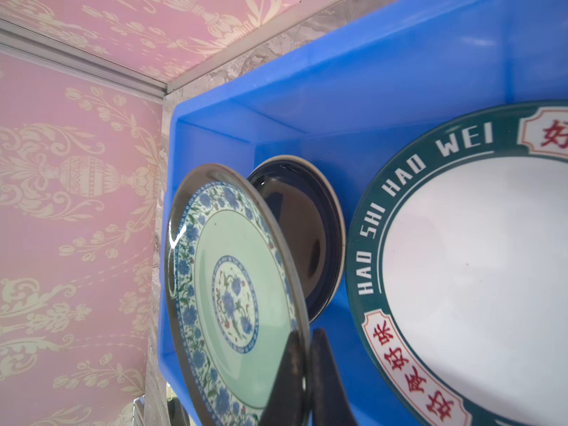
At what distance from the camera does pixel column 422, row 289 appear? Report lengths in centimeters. around 15.1 centimeters
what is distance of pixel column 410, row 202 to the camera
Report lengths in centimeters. around 15.6 centimeters
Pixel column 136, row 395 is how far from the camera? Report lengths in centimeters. around 66.0 centimeters
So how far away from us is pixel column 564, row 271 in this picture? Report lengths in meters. around 0.105 meters
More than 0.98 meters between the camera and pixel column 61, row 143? no
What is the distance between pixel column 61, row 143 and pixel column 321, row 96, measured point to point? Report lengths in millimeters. around 590 millimeters
